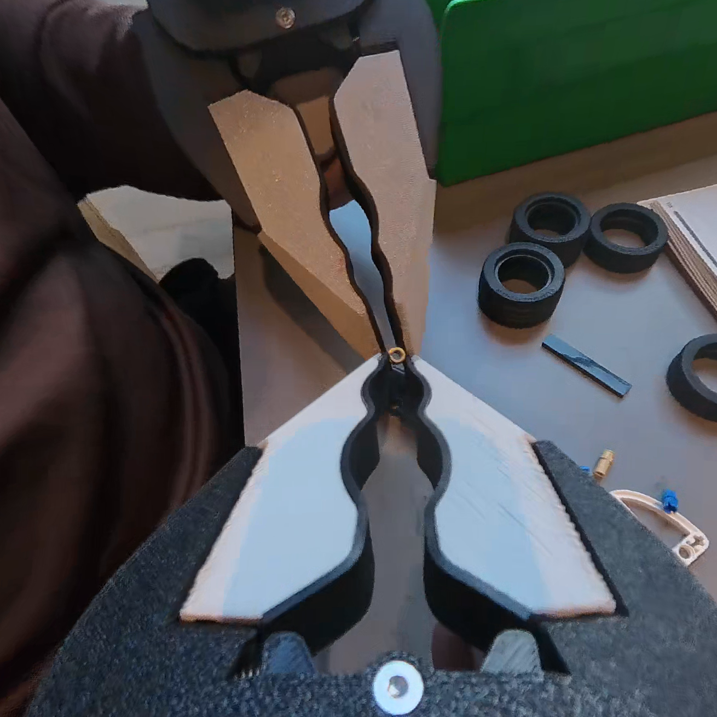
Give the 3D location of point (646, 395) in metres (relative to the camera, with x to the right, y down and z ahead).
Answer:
(0.144, 0.019, 0.203)

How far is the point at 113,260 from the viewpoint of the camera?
11.81 inches

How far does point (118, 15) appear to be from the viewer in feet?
0.881

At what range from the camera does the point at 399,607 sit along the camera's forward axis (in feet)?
0.560

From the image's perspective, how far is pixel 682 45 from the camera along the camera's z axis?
0.838 feet

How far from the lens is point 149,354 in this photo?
26.2 cm

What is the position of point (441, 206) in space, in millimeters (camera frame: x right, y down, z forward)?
(58, -96, 296)

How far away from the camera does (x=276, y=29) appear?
150 mm

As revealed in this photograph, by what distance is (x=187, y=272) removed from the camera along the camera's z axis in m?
0.430

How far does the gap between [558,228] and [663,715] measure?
0.265 meters

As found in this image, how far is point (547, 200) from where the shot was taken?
0.255 metres

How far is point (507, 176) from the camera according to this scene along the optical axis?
11.91 inches

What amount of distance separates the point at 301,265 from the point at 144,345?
0.151m

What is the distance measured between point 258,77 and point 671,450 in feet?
0.729

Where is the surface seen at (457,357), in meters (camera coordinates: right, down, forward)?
(0.055, 0.002, 0.232)
